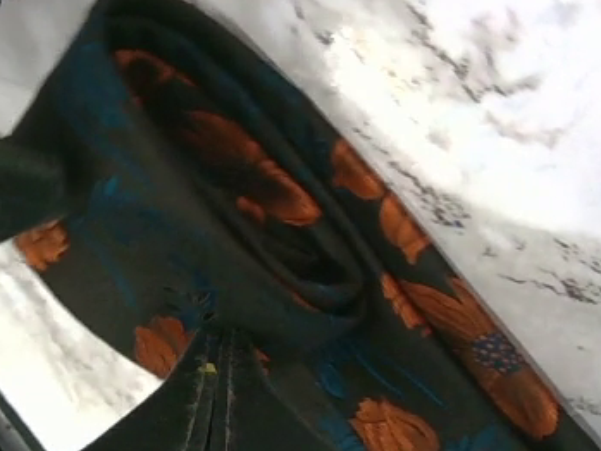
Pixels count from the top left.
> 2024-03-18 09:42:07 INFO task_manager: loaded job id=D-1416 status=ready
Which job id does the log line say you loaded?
D-1416
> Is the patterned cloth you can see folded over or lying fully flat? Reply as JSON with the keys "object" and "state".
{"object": "patterned cloth", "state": "folded over"}
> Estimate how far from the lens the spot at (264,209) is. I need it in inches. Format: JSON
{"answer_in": 5.7}
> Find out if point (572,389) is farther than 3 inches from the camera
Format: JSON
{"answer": true}
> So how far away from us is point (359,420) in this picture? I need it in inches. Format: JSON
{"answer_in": 6.0}
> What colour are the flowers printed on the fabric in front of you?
The flowers are orange.
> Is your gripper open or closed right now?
Open
